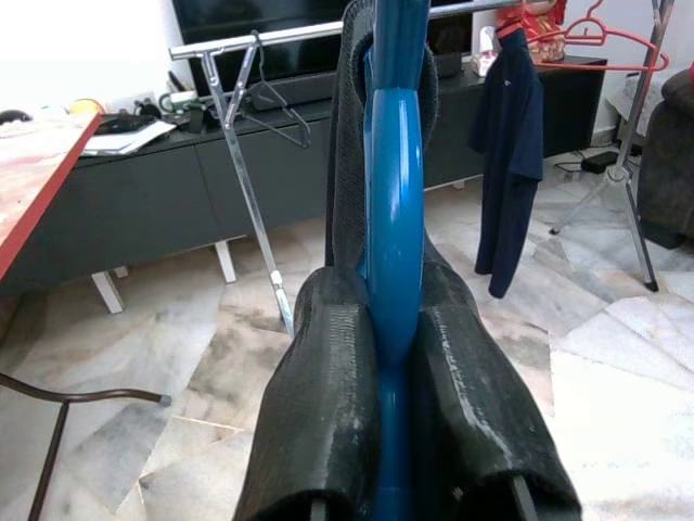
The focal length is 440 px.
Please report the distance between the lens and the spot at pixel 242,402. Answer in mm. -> approx. 1047 mm
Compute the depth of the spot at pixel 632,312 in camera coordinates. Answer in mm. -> approx. 1166 mm
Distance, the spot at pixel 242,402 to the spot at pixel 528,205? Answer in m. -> approx. 0.797 m
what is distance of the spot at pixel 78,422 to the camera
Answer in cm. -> approx. 103.3 cm
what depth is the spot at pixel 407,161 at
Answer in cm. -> approx. 7.4 cm
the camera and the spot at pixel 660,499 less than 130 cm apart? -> yes
